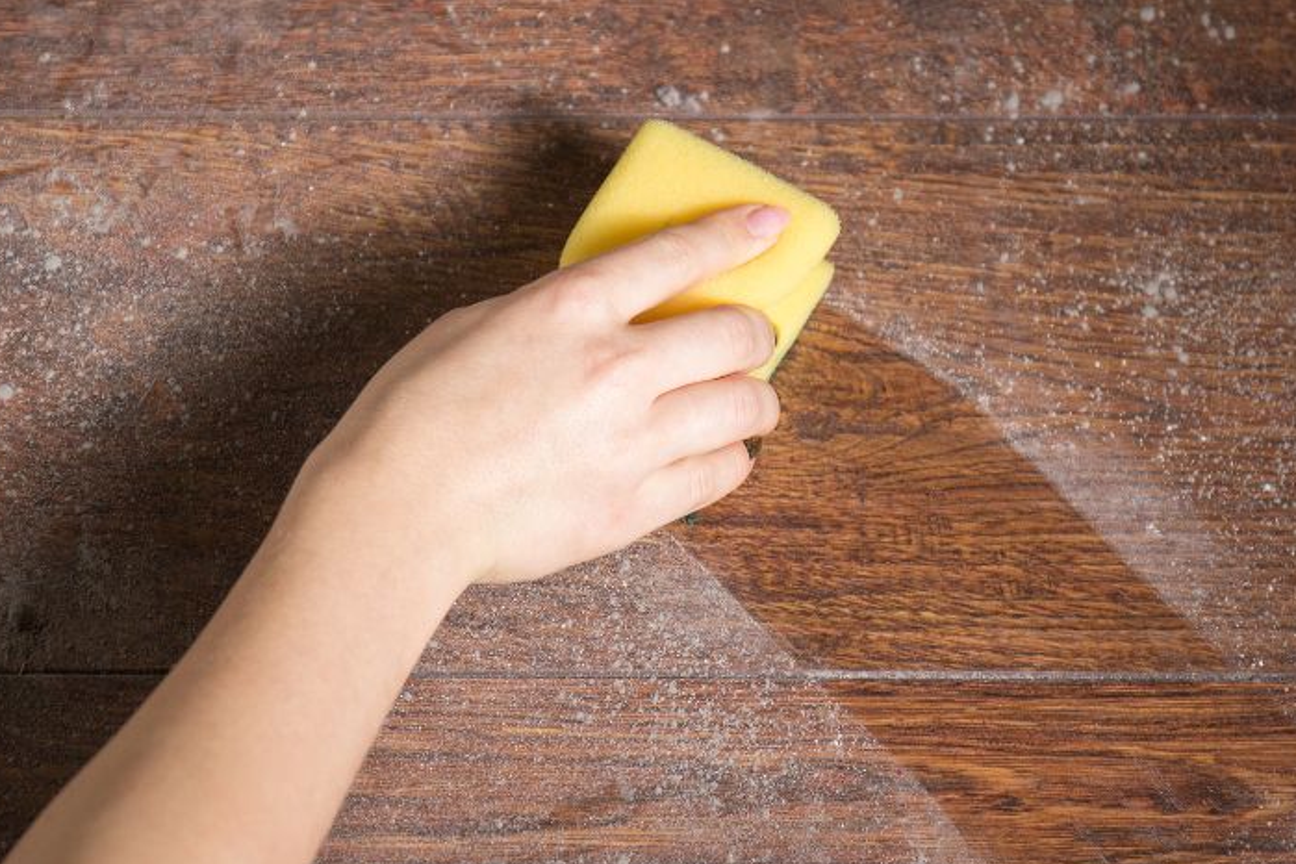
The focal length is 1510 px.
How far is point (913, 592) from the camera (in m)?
0.490
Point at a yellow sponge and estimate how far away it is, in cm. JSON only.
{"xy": [698, 191], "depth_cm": 46.4}
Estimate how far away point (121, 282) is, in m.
0.508
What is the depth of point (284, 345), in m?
0.501
